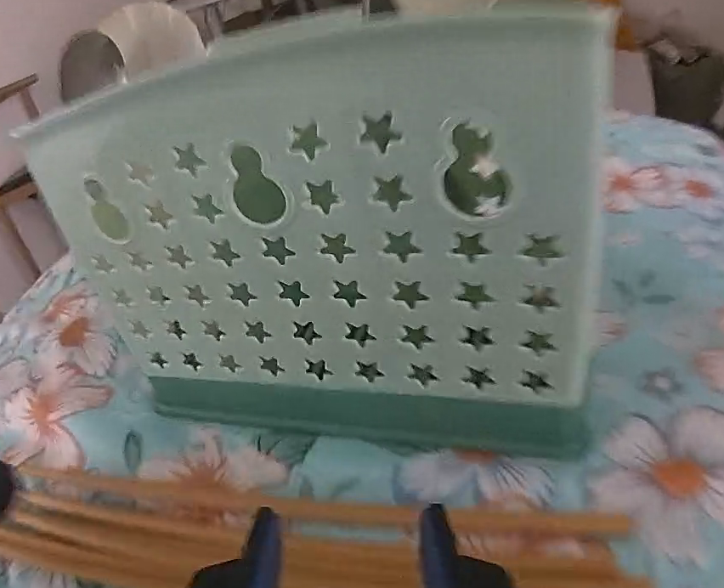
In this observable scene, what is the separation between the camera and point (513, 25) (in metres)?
0.10

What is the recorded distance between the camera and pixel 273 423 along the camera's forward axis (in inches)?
7.81

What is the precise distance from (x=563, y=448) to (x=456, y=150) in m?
0.11

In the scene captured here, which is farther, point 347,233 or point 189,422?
point 189,422

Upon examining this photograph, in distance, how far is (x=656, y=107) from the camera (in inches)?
64.29

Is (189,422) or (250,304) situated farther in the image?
(189,422)

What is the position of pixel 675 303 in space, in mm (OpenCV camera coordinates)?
(139, -2, 203)

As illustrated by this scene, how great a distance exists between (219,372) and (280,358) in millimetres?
32

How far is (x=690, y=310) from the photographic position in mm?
198

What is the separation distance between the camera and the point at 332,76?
0.11m

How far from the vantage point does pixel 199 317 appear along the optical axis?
0.592 feet

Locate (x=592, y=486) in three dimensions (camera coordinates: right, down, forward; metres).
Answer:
(0.076, 0.060, 0.151)

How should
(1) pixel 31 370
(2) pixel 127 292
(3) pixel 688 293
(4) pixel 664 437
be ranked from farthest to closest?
(1) pixel 31 370
(3) pixel 688 293
(2) pixel 127 292
(4) pixel 664 437

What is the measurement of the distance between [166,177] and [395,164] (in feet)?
0.22

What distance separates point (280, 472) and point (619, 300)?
16.2 centimetres

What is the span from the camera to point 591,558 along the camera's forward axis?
0.426ft

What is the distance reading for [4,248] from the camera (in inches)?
56.98

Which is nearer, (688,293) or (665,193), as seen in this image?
(688,293)

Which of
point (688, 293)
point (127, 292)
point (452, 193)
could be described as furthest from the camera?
point (688, 293)

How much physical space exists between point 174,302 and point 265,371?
0.04 m

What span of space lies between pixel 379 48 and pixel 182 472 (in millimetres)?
153

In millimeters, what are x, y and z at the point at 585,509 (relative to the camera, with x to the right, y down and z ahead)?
(72, 65, 144)

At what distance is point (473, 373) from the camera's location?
0.16m
